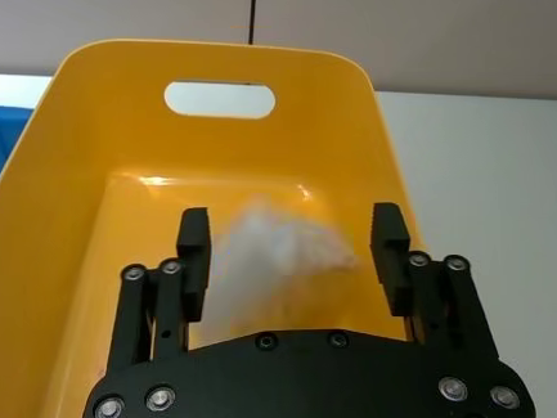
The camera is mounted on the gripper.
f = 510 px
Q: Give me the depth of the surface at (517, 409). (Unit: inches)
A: 4 inches
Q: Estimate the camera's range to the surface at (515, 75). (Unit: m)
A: 0.55 metres
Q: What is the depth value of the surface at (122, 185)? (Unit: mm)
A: 384 millimetres
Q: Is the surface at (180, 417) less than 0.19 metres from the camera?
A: Yes
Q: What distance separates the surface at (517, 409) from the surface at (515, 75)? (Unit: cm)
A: 52 centimetres
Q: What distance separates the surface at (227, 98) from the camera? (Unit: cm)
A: 50 centimetres
